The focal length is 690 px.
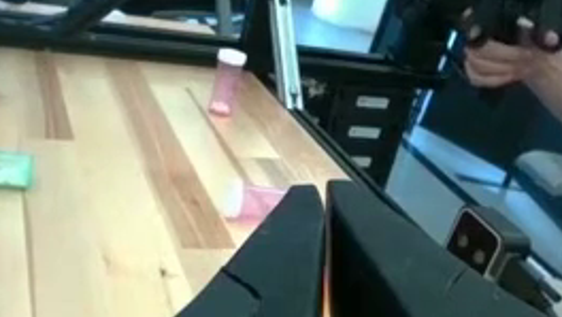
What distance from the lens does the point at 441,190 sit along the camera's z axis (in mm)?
2877

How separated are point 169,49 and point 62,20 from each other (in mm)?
123

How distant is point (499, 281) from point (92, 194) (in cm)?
27.9

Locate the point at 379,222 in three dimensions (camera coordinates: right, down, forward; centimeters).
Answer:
(1.3, 0.8, 9.0)

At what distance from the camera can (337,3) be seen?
4443 mm

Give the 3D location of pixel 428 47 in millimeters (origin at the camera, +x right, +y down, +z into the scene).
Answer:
(196, -148, 914)

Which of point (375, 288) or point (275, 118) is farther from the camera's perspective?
point (275, 118)

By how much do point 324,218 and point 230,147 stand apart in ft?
1.715

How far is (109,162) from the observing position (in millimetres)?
531

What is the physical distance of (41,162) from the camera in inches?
19.90

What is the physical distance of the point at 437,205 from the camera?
8.961ft

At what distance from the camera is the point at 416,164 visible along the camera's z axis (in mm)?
3101

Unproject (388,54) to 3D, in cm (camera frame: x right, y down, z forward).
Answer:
(14.7, -14.5, 94.6)

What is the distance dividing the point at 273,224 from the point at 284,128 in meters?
0.594

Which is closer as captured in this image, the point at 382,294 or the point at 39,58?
the point at 382,294

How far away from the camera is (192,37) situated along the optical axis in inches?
32.25

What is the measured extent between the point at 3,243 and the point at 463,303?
38.5 centimetres

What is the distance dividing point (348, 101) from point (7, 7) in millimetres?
427

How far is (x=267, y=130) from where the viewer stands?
2.203ft

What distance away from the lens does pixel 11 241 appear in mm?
411
